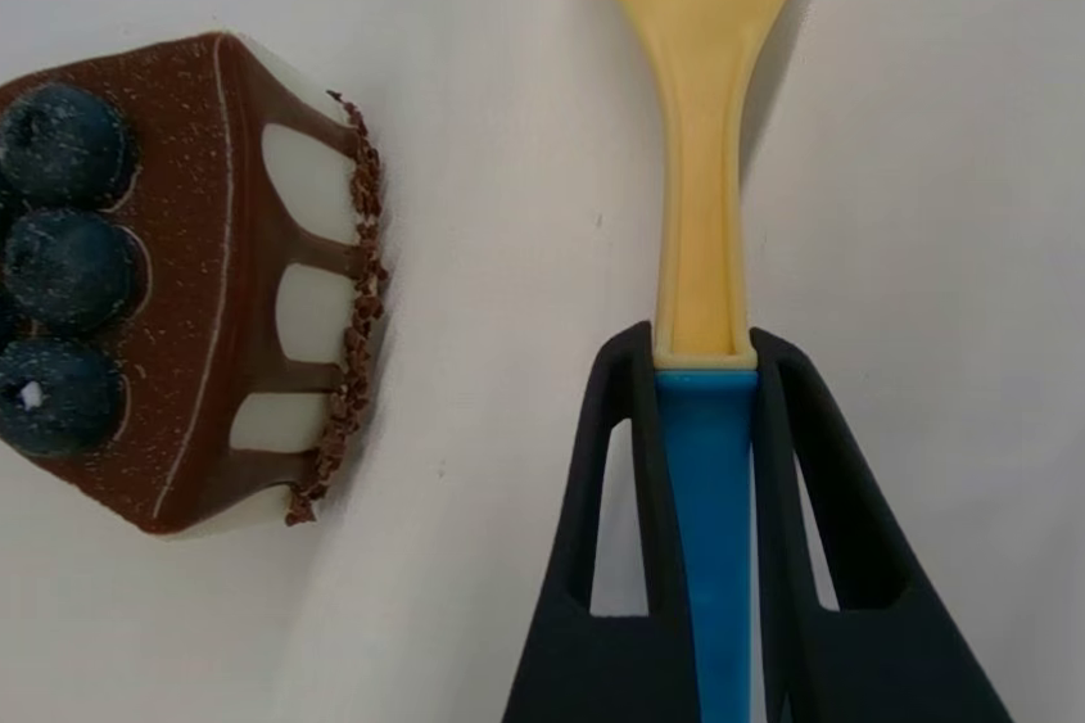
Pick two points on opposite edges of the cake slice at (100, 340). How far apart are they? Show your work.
True size ≈ 6.1 cm
Edge pixels: (86, 60), (109, 509)
Apparent size = √((109 − 86)² + (509 − 60)²) = 450 px
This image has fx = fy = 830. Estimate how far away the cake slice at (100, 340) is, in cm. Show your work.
Distance from the camera = focal length × true size ÷ apparent size = 830 × 6.1 ÷ 450 = 11.3 cm
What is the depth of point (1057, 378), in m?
0.155
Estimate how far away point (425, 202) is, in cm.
15.6
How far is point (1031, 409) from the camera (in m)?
0.155
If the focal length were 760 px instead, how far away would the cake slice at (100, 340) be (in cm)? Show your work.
Distance from the camera = focal length × true size ÷ apparent size = 760 × 6.1 ÷ 450 = 10.3 cm
